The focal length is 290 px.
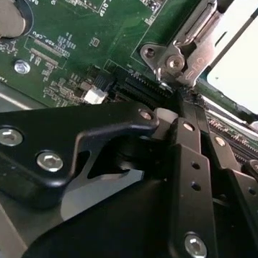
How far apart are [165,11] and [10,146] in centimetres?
9.3

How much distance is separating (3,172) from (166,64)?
0.092 meters

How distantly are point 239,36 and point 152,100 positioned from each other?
0.186ft

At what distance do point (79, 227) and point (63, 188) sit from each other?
0.011 metres

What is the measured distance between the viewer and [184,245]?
0.061m

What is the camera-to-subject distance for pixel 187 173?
8.5 centimetres

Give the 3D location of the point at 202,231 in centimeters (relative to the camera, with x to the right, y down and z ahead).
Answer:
(1.7, 2.4, 6.6)

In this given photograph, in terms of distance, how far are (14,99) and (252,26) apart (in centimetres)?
13.0

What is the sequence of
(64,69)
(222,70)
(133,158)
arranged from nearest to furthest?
1. (133,158)
2. (222,70)
3. (64,69)

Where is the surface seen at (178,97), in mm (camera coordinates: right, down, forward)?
(25, -16, 143)

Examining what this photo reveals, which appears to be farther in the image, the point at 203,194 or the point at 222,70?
the point at 222,70

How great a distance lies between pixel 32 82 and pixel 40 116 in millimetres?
86

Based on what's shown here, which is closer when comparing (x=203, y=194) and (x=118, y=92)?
(x=203, y=194)

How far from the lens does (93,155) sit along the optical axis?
9.8 centimetres

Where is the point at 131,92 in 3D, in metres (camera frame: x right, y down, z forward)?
(0.002, -0.019, 0.153)

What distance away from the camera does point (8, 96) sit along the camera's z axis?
0.166 metres

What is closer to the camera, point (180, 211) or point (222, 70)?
point (180, 211)

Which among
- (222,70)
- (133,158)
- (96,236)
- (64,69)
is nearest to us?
(96,236)

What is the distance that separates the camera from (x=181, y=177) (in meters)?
0.082

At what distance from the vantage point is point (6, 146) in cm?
7.3

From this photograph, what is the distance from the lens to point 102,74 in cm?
13.8

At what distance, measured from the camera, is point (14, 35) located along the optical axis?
0.473ft

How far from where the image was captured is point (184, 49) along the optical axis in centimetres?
13.4
